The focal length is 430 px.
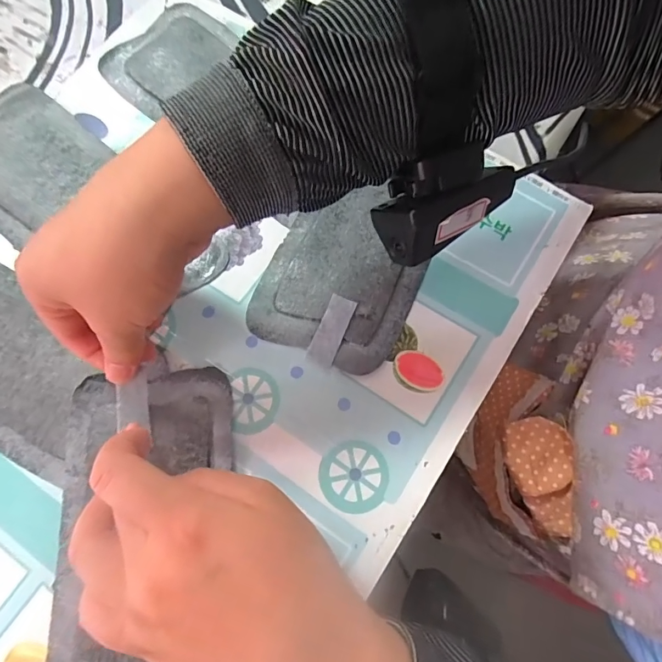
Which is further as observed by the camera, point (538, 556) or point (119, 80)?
point (538, 556)

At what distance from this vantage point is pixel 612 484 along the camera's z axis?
24.1cm

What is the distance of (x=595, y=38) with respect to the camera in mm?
175

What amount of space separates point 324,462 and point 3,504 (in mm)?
189

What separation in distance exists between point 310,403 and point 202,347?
7.9cm

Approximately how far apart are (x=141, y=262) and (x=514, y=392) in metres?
0.293

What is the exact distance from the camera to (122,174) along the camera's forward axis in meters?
0.164

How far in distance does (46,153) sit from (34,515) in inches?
9.87

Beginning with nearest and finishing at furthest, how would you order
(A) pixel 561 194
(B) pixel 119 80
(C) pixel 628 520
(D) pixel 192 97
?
(D) pixel 192 97 < (C) pixel 628 520 < (A) pixel 561 194 < (B) pixel 119 80

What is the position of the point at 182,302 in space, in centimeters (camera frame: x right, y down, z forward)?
(-9.9, -1.9, 28.9)

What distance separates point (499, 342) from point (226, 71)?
0.706 ft

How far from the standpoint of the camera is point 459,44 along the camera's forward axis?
0.162 m

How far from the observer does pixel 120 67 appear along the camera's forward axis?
0.346 m

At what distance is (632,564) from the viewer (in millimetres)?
221

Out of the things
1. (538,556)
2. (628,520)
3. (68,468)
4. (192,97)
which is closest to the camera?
(192,97)

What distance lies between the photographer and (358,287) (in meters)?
0.287

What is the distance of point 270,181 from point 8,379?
0.722 ft

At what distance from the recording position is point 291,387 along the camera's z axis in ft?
0.893

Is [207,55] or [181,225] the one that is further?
[207,55]

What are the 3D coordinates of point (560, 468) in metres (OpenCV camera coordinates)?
(0.157, 0.094, 0.297)

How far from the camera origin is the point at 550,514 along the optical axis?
1.005 feet

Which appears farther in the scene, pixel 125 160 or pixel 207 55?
pixel 207 55

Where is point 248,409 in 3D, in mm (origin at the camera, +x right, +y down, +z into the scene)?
(-51, 48, 268)
